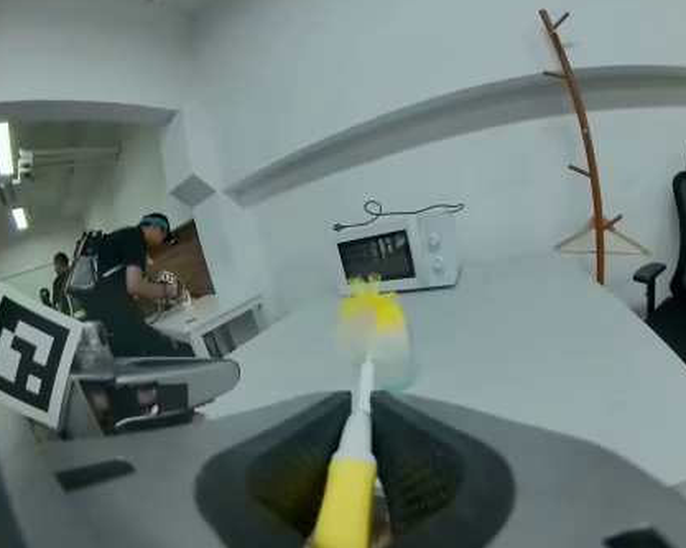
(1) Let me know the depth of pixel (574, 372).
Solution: 26.4 cm.
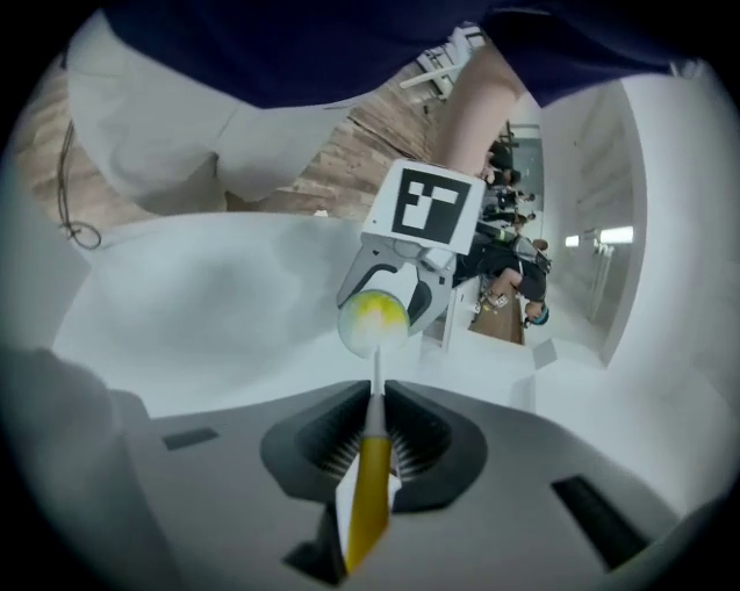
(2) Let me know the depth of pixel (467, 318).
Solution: 165.9 cm.
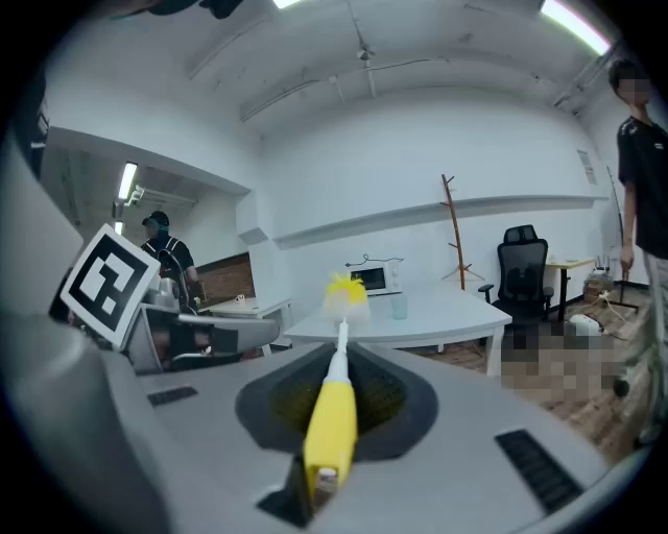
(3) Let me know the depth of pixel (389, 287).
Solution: 112.3 cm.
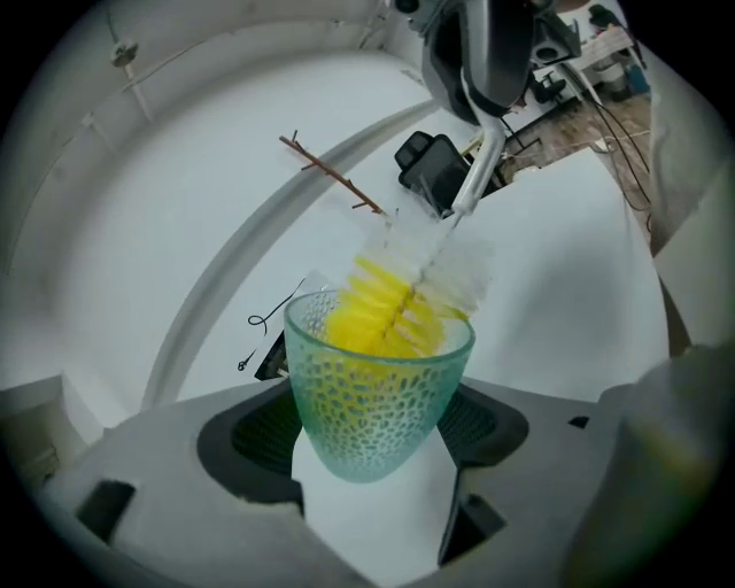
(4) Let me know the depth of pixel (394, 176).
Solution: 127.9 cm.
